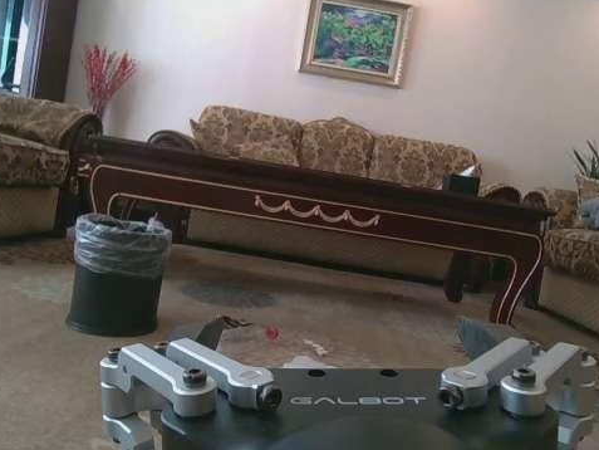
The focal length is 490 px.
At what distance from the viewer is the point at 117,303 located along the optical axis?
1220mm

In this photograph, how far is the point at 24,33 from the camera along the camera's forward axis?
138.99 inches

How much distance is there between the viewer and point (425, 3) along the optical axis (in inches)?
147.51

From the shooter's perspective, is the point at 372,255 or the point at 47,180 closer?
the point at 47,180

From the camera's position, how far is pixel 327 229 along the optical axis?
179.1 cm

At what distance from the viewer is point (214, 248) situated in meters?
3.011

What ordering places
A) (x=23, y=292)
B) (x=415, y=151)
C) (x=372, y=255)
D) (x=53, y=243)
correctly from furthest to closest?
(x=415, y=151) → (x=372, y=255) → (x=53, y=243) → (x=23, y=292)

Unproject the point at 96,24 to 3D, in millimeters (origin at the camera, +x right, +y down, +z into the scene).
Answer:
(-1593, -1574, 3857)

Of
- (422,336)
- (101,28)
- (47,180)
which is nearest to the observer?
(422,336)

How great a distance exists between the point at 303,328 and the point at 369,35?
2895 mm

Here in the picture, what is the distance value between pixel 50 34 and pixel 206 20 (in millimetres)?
1124

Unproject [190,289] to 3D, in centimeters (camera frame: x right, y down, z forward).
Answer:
(-40.8, 24.2, 186.7)

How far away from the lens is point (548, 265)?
2435mm

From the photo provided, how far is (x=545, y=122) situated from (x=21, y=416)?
3.937m

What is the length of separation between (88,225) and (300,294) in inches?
40.91

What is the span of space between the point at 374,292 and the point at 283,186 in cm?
88.7

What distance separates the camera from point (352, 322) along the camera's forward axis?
5.672 feet

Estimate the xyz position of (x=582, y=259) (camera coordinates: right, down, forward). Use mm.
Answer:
(1231, 151, 2093)

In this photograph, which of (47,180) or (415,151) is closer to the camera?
(47,180)

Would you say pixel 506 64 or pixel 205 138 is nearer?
pixel 205 138

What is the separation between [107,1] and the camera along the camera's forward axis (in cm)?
384.3

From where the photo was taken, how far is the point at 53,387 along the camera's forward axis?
90.7 cm

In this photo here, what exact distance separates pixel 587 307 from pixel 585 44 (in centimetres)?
258.5
